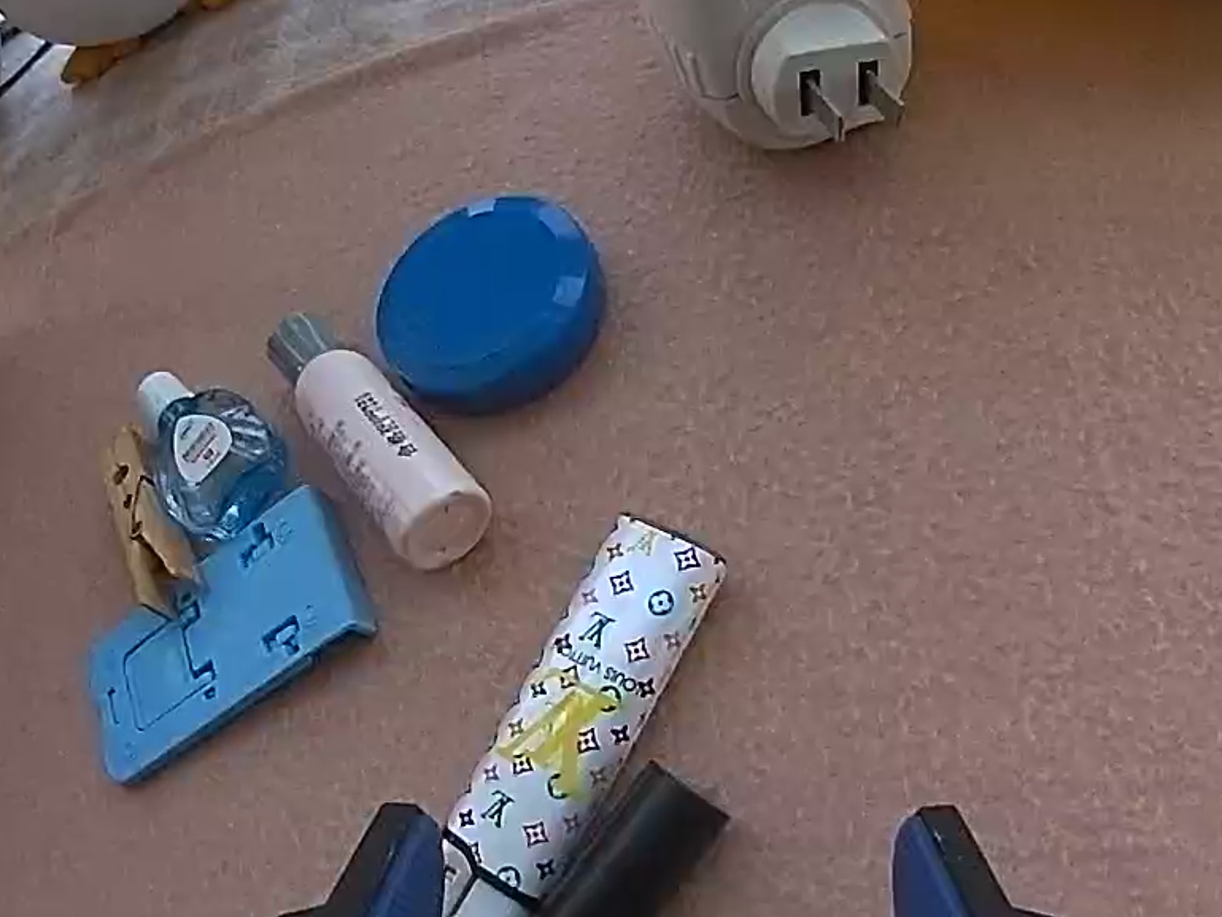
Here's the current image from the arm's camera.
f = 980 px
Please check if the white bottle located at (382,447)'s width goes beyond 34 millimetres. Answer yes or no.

no

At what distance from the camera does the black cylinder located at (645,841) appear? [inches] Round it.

6

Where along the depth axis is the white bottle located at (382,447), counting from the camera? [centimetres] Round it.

18

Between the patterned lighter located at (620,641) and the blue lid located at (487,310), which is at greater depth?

blue lid

